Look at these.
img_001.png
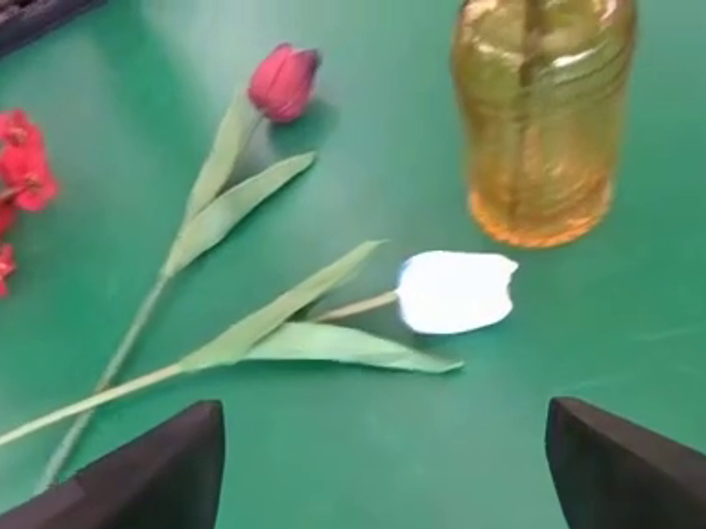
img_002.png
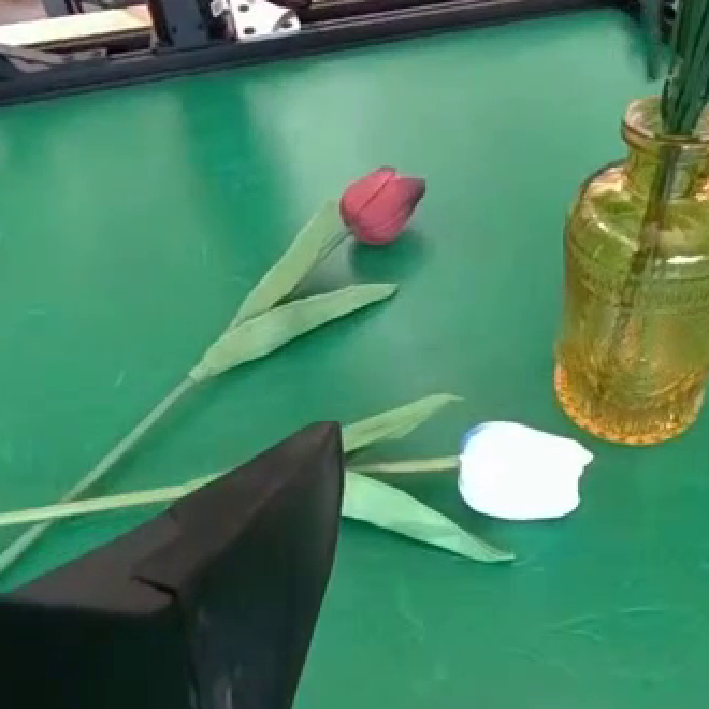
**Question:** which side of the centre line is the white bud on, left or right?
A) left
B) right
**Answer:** B) right

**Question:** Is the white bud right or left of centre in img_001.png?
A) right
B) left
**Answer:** A) right

